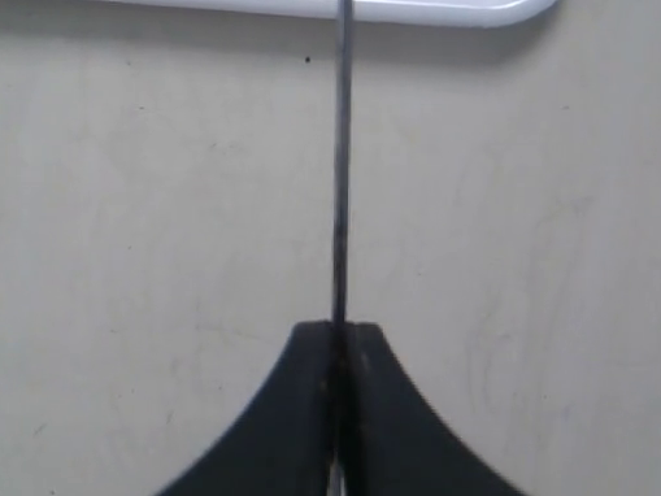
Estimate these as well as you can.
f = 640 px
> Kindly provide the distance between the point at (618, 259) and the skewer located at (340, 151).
109mm.
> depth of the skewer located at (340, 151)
217mm.
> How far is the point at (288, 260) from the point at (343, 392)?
127mm.
